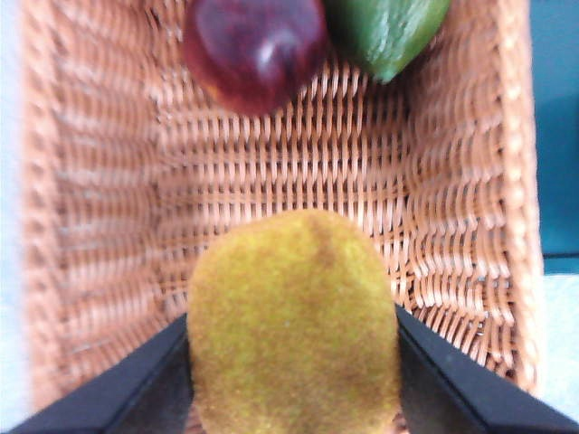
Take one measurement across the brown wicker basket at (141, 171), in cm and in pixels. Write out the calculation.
True span ≈ 19.7 cm
Edge pixels: (26, 203), (535, 186)
Span in pixels = √((535 - 26)² + (203 - 186)²) = 509 px
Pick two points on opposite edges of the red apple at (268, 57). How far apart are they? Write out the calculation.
True span ≈ 6.0 cm
Edge pixels: (184, 57), (325, 57)
Span in pixels = 325 - 184 = 141 px
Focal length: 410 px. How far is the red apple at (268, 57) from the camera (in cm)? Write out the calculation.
Depth = focal length · true span / span in pixels = 410 · 6.0 / 141 = 17.4 cm
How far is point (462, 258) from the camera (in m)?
0.180
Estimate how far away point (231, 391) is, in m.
0.095
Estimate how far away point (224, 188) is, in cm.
21.2
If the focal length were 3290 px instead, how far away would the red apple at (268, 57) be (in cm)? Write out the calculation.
Depth = focal length · true span / span in pixels = 3290 · 6.0 / 141 = 140.0 cm
